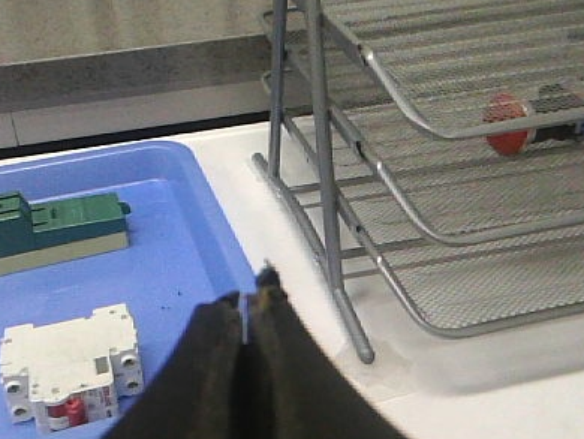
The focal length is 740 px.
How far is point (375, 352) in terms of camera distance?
1.525 ft

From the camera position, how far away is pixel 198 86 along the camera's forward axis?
69.7 centimetres

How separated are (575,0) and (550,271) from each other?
20.2cm

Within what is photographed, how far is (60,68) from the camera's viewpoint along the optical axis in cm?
64.4

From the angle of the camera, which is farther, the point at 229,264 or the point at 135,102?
the point at 135,102

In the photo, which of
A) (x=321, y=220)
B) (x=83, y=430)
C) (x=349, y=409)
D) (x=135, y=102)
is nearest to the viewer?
(x=349, y=409)

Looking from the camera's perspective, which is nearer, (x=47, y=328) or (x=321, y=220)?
(x=47, y=328)

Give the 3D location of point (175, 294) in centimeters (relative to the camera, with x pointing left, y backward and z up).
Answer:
(8.0, -50.5, -5.1)

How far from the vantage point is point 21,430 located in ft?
1.344

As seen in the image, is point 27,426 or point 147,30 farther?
point 147,30

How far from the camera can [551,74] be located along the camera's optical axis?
450mm

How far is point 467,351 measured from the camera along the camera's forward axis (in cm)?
46.5

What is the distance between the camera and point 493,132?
37.7 centimetres

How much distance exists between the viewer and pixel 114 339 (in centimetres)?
42.0

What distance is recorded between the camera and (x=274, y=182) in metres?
0.607

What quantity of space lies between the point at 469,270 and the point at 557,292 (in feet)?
0.185

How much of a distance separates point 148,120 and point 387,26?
288mm

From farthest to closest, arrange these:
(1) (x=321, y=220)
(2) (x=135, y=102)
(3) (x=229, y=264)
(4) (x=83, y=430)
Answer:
(2) (x=135, y=102) → (1) (x=321, y=220) → (3) (x=229, y=264) → (4) (x=83, y=430)

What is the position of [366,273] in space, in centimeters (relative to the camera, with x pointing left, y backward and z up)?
(-5.2, -53.2, -3.8)

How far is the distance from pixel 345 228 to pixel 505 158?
167 millimetres

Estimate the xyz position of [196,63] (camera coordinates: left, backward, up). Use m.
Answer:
(0.089, -0.681, 0.146)

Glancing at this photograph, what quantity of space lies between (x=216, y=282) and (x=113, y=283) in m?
0.076

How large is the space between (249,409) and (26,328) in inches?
13.85
